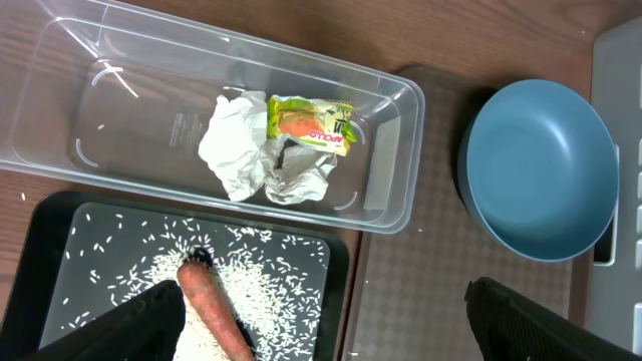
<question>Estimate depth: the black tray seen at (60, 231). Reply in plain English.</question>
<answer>About 294 mm from the camera.</answer>
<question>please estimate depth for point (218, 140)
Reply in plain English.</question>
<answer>Looks like 304 mm.</answer>
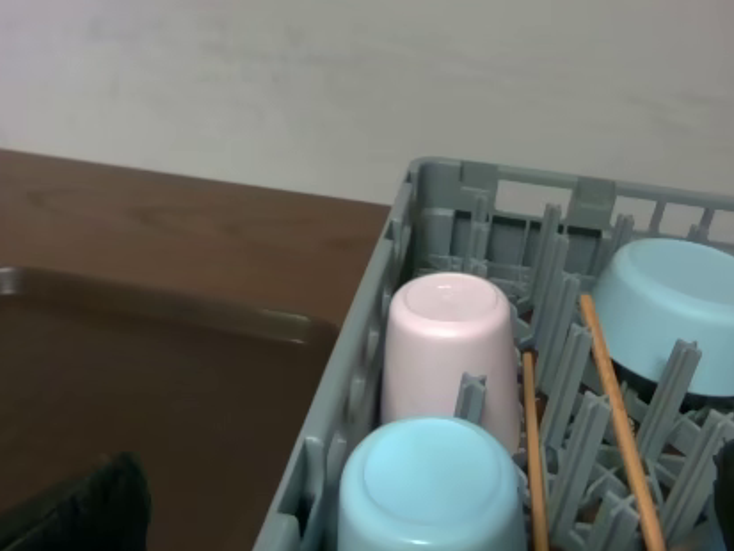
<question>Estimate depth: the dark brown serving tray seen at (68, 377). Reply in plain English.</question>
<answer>About 362 mm from the camera.</answer>
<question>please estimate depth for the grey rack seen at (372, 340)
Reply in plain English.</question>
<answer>Looks like 267 mm.</answer>
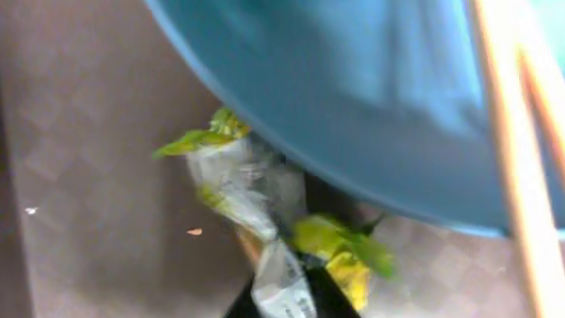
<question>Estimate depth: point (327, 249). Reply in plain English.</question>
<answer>About 101 mm from the camera.</answer>
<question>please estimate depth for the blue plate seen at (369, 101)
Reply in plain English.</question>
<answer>Looks like 117 mm.</answer>
